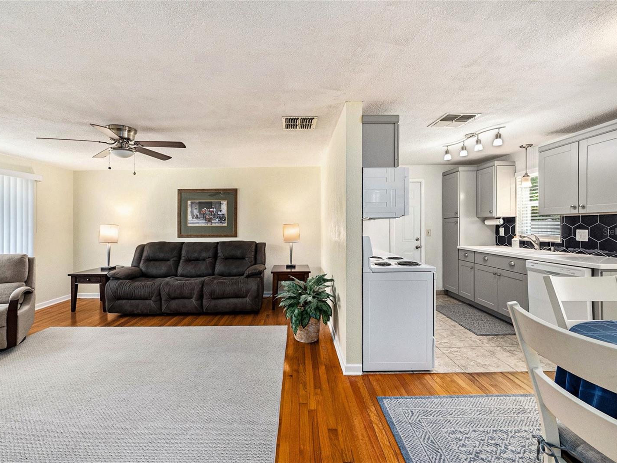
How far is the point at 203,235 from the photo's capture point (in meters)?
5.28

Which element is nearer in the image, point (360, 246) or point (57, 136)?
point (360, 246)

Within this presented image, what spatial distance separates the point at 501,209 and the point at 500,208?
0.9 inches

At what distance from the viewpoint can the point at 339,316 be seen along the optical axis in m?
2.82

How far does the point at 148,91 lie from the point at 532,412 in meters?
3.65

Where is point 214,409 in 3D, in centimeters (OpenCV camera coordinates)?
(-66, 125, 196)

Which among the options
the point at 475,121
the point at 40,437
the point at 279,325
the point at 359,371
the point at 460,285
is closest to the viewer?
the point at 40,437

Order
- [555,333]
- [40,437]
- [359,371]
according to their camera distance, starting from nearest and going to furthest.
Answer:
[555,333], [40,437], [359,371]

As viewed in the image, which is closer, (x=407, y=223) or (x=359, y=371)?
(x=359, y=371)

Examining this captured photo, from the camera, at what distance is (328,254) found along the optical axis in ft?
13.4

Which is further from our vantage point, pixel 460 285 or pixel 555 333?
pixel 460 285

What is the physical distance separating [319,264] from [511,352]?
119 inches

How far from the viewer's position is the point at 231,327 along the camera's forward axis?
3620mm

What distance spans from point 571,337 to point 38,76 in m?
3.10

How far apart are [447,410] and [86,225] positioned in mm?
6211

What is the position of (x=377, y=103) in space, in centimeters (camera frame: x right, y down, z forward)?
(59, -112, 251)

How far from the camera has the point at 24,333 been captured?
298 cm

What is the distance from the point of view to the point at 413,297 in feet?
8.34

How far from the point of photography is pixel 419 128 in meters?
3.27

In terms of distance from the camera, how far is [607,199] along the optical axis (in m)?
2.93

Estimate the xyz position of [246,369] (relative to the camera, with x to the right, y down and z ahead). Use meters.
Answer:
(-0.56, 1.23, 2.52)

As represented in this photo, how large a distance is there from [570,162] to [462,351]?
7.82 ft

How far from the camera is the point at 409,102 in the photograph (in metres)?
2.54
